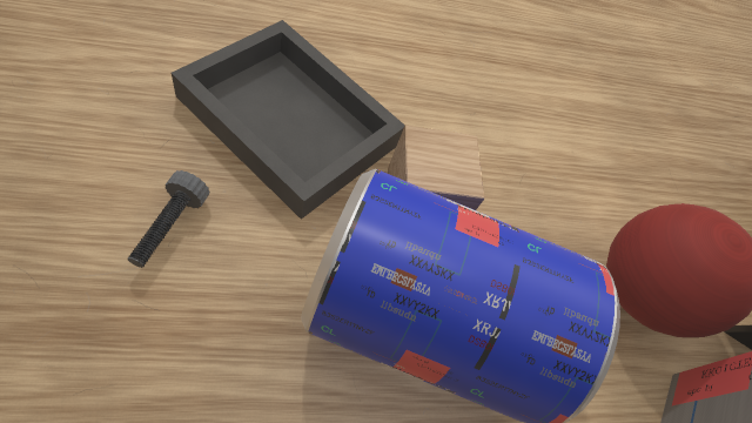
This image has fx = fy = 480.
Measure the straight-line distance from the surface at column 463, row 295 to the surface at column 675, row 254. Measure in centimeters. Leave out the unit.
11.6
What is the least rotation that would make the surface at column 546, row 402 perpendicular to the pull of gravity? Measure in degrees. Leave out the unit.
65
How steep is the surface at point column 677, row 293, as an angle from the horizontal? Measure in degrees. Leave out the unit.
63
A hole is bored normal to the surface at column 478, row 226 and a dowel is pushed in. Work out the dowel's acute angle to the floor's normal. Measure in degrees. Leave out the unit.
24
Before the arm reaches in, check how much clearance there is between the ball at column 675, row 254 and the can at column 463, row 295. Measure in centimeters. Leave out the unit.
3.0
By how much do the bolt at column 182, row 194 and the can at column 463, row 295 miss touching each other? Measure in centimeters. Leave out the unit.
6.8
